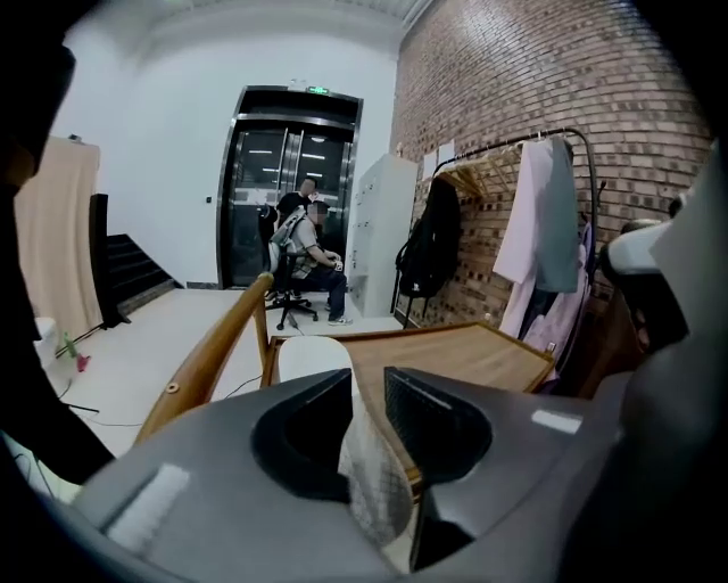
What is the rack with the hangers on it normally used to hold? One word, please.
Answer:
Clothes
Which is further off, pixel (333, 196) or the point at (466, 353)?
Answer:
Farther: pixel (333, 196)
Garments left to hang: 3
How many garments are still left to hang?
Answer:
There are 3 garments left to hang.
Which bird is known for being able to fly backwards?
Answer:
The hummingbird
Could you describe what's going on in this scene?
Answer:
A gripper is in the foreground of a white-floored room, with a wooden-framed piece of furniture just beyond it. Two people are near dark double doors at the back, one of them sitting on an office chair. Clothes and a black bag hang on a rack along a brick wall to the right.
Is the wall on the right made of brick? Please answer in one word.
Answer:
Yes
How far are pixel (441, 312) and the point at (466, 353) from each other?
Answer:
I'd say 1.11 m.
